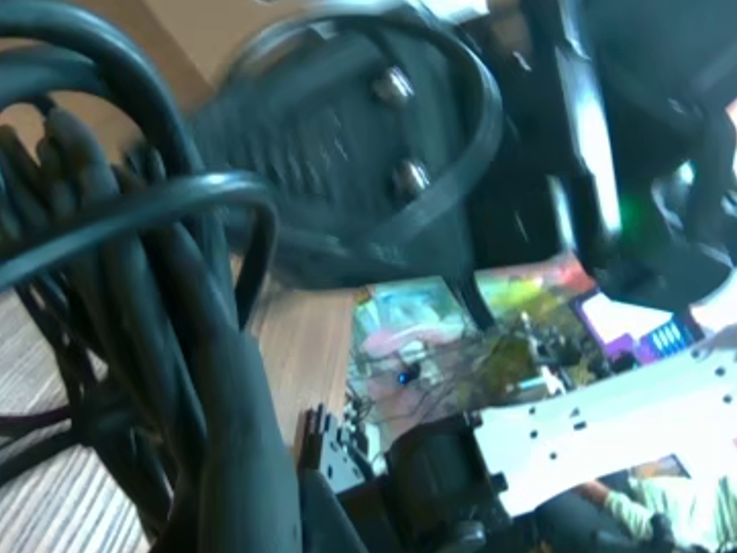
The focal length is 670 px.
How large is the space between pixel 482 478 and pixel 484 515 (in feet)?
0.08

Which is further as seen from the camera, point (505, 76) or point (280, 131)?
point (505, 76)

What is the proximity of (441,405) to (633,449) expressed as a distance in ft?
7.16

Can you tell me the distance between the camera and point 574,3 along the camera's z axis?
0.16 m

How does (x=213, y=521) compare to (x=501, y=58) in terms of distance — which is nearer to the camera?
(x=213, y=521)

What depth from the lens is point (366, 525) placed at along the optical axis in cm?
49.9

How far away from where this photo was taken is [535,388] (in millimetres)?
2474

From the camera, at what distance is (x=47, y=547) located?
12.66 inches

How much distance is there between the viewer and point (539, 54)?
161mm

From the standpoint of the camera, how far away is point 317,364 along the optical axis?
0.74m

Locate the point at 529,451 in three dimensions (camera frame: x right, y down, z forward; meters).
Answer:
(0.106, 0.118, 0.467)

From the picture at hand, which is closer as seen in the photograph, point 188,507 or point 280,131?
point 188,507

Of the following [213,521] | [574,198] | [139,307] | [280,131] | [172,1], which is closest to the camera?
[213,521]

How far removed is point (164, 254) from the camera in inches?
3.76

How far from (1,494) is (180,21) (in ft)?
2.33

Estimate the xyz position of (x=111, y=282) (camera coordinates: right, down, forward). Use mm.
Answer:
(-37, 1, 92)

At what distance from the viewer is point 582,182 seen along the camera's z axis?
158 millimetres

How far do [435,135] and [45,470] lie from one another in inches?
12.01

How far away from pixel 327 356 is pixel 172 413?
68.8 centimetres

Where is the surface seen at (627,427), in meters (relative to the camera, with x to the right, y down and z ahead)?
(0.164, 0.097, 0.456)

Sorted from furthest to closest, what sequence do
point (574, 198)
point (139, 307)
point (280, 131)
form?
point (574, 198) > point (280, 131) > point (139, 307)

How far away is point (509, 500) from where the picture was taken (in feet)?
1.53

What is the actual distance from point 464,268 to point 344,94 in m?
0.05
